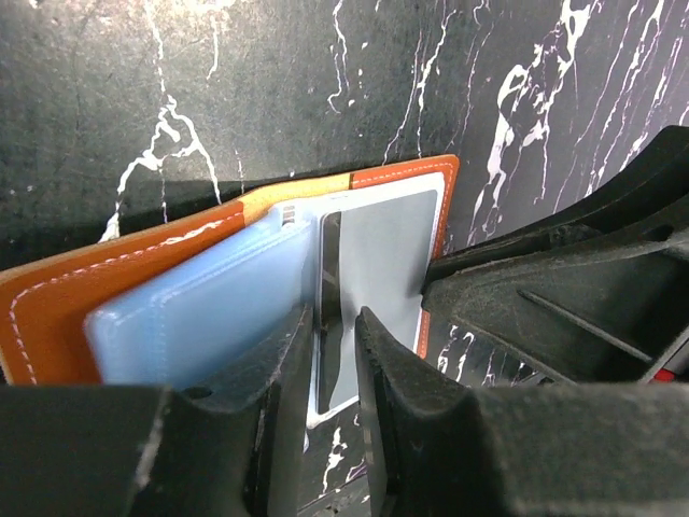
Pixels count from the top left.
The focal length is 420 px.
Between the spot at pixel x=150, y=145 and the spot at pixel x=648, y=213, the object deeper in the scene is the spot at pixel x=648, y=213.
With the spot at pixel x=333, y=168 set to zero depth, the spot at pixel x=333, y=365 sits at 0.9 inches.
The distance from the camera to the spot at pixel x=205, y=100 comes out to 4.0 inches.
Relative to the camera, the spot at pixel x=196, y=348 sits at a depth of 4.4 inches.
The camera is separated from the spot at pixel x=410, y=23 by 5.3 inches.
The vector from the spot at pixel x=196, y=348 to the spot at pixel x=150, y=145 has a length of 2.0 inches.
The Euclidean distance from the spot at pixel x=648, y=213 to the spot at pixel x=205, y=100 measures 6.6 inches.
